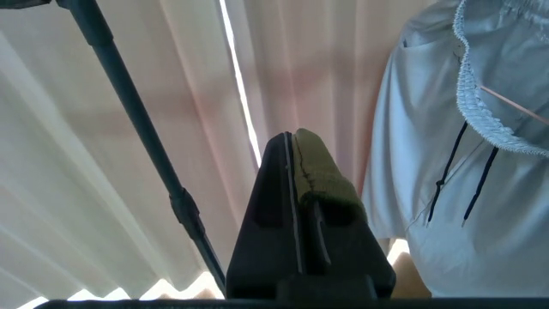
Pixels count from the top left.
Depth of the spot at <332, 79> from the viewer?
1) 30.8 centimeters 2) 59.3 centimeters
2
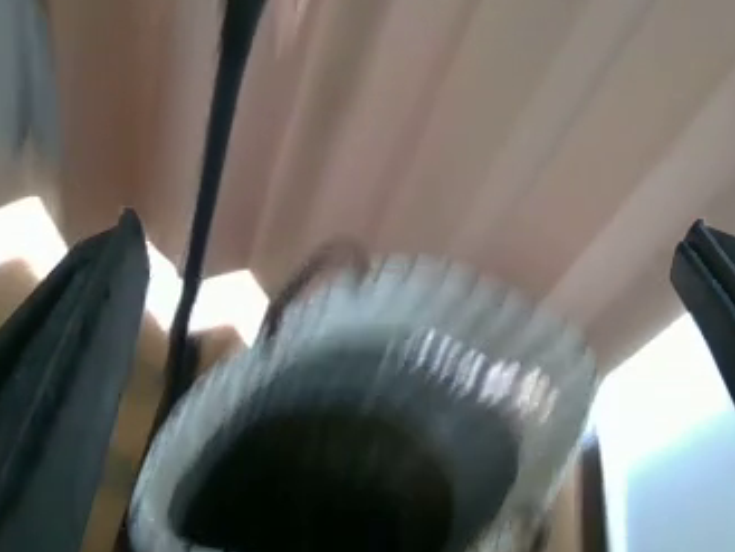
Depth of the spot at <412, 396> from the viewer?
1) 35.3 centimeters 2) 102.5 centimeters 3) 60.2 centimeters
2
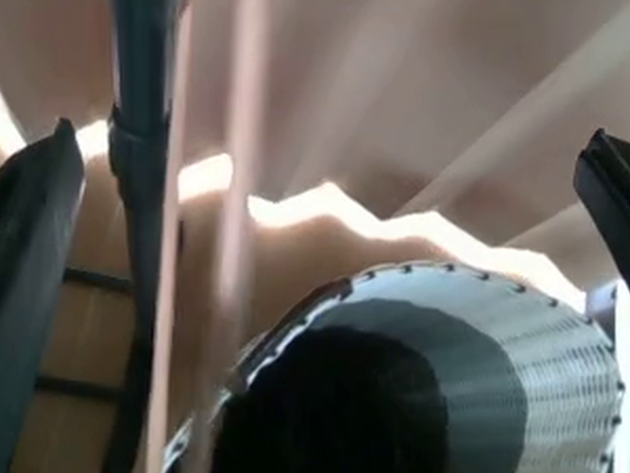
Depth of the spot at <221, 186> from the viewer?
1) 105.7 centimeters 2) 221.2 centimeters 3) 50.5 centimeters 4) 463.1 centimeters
1
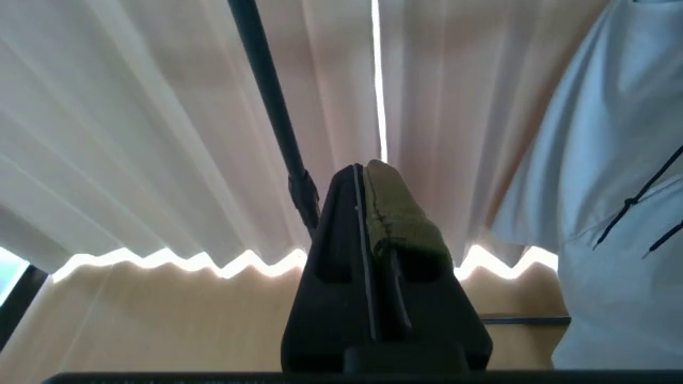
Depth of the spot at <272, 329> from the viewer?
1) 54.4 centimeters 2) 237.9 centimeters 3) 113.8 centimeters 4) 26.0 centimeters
3
